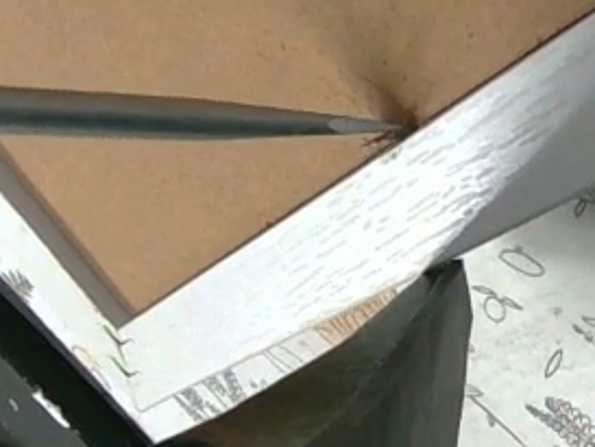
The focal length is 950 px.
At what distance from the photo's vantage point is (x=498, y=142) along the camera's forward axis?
0.422 feet

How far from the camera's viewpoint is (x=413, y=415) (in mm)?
104

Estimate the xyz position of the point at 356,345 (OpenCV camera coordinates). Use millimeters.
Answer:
(7, 13, 107)

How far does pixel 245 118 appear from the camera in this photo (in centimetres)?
14.0

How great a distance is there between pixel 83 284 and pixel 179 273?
0.088ft

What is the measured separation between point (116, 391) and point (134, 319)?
8.9 cm

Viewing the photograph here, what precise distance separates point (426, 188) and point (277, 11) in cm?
3.4

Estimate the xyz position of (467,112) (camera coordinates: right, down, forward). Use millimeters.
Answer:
(23, -15, 129)

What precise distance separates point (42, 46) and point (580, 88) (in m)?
0.100

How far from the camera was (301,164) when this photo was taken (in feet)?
0.513

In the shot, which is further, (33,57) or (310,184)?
(33,57)

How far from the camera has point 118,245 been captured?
196mm

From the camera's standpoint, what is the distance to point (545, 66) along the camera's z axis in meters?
0.119

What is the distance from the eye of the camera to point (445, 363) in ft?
0.439

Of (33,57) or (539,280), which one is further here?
(33,57)

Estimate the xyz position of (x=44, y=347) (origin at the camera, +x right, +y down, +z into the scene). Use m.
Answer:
(-0.072, 0.036, 0.313)

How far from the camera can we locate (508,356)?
174mm

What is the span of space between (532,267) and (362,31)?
0.169ft

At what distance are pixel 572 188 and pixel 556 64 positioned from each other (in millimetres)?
18

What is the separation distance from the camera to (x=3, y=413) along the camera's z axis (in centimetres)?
35.0
